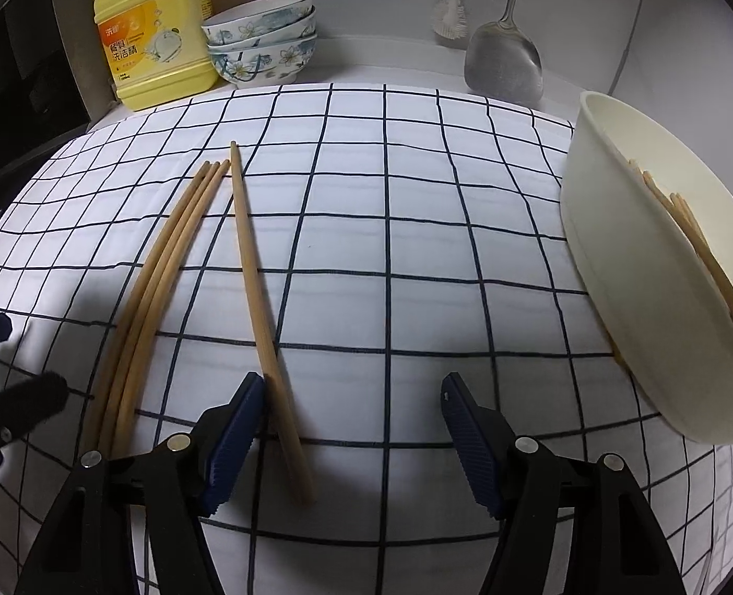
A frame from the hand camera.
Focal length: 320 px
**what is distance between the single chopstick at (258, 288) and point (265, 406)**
roughly 0.056 meters

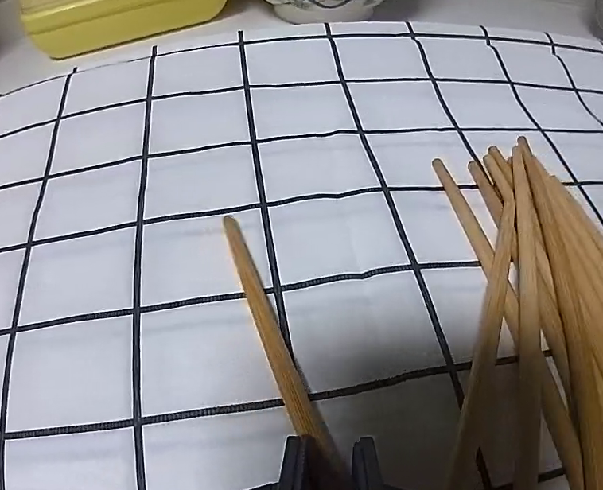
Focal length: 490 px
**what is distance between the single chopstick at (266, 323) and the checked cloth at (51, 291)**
roughly 0.081 meters

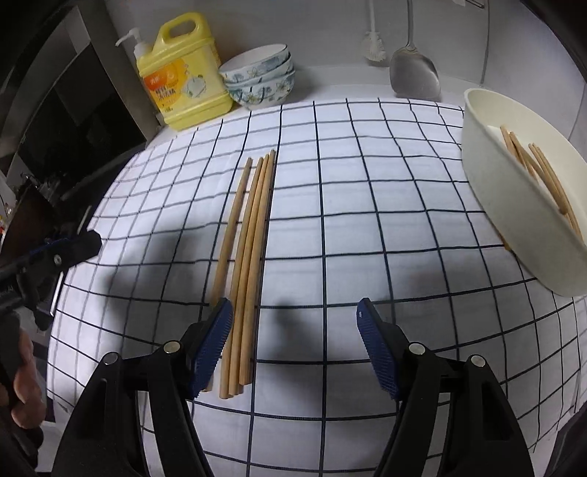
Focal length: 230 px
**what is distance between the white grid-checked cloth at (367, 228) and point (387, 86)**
roughly 0.362 meters

